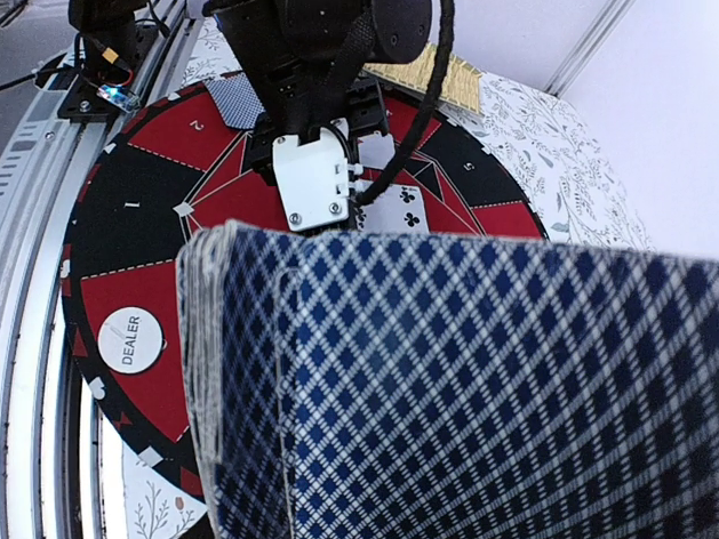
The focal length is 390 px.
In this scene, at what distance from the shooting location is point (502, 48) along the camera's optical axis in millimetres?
623

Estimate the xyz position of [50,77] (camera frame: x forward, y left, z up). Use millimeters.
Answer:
(321, 367, 227)

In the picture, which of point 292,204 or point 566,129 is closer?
point 292,204

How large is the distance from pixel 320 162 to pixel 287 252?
0.19 metres

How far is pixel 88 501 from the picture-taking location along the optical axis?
17.5 cm

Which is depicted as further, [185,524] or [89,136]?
[89,136]

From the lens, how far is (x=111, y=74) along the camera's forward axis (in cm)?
31.9

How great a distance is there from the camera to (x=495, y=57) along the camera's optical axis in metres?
0.64

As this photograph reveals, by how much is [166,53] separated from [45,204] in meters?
0.26

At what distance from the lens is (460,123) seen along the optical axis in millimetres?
478

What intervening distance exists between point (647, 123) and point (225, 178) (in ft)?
2.18

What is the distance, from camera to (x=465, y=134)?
0.47m

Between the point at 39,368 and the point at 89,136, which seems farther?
the point at 89,136

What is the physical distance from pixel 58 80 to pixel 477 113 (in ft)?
1.70

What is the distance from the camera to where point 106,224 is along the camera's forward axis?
0.26 m

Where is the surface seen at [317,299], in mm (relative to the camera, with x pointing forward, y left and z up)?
(51, 6, -4)

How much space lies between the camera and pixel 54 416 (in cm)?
19.0

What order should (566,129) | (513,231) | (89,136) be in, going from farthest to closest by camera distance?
(566,129) > (513,231) > (89,136)

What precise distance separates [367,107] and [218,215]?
145mm

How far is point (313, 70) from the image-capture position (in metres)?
0.21

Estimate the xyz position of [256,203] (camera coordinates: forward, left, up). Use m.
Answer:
(0.318, 0.087, 0.055)

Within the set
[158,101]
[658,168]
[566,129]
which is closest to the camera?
[158,101]

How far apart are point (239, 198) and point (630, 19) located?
0.75m
